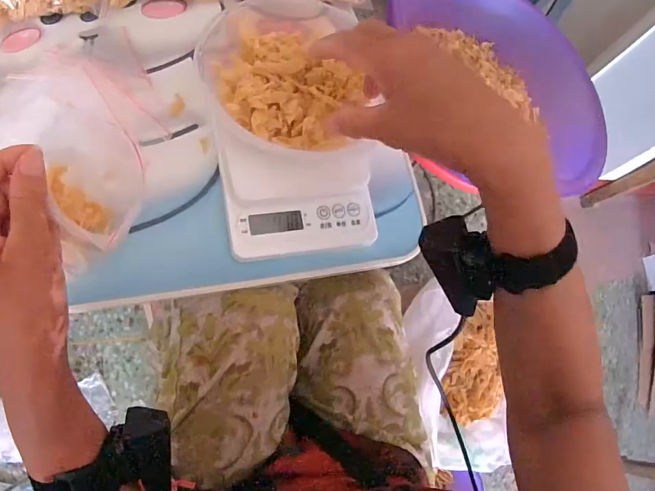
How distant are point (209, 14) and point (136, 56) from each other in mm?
100

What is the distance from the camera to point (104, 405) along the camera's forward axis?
739 millimetres

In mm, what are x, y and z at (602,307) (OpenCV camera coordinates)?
(919, 187, 1171)

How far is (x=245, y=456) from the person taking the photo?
343 mm

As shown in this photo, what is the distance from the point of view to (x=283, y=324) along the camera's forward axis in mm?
379

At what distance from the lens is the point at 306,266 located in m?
0.372

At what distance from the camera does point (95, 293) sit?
0.311 m

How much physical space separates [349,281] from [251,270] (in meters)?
0.124

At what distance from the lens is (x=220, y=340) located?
346mm

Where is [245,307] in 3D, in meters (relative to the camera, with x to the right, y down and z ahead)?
(-0.069, 0.053, 0.357)

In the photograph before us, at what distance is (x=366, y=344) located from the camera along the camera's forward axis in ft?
1.421

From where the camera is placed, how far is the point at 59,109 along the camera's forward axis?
1.043 ft

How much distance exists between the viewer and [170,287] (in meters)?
0.332

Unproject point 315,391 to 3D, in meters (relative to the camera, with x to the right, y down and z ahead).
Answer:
(-0.008, 0.157, 0.445)
